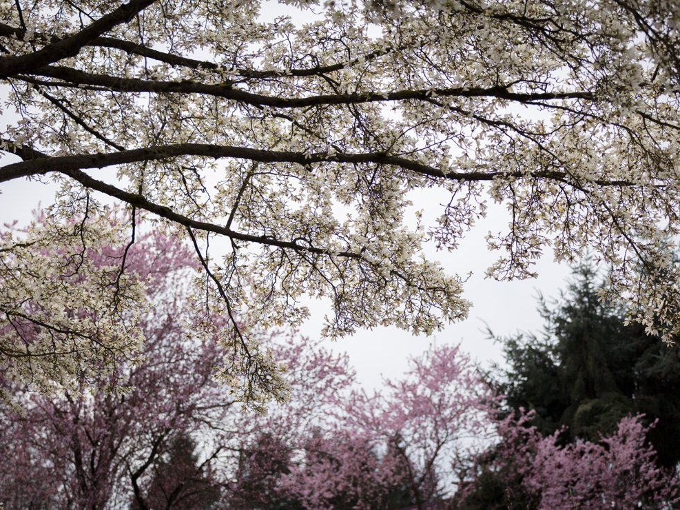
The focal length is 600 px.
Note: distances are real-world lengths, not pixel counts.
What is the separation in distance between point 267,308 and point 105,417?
219 inches

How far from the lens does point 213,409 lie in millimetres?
13670

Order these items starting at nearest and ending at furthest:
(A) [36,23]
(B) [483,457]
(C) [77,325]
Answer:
1. (A) [36,23]
2. (C) [77,325]
3. (B) [483,457]

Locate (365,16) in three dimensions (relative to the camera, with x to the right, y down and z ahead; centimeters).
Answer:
(18, -170, 428)

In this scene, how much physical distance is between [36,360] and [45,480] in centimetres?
615

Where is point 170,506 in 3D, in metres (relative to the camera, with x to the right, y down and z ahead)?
(-3.77, 5.59, 13.33)

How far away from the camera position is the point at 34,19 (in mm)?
7021

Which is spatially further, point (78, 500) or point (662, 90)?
point (78, 500)

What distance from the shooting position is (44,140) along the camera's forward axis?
21.5 feet

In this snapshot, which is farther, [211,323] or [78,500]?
[78,500]

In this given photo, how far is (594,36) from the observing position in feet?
15.1

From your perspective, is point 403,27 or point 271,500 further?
point 271,500

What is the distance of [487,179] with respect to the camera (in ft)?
20.3

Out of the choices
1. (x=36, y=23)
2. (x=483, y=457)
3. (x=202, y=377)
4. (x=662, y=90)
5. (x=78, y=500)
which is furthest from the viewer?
(x=483, y=457)

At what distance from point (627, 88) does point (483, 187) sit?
6.76ft

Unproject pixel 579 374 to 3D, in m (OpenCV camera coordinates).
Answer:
(8.28, 4.13, 20.71)

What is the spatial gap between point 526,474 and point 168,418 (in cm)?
1021

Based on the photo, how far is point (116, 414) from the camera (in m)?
11.7

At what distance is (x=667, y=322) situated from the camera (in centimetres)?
641

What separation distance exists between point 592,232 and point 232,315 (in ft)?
15.0

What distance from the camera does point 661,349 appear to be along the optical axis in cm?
1965

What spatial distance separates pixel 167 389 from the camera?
12834 millimetres

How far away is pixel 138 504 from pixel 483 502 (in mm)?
9217
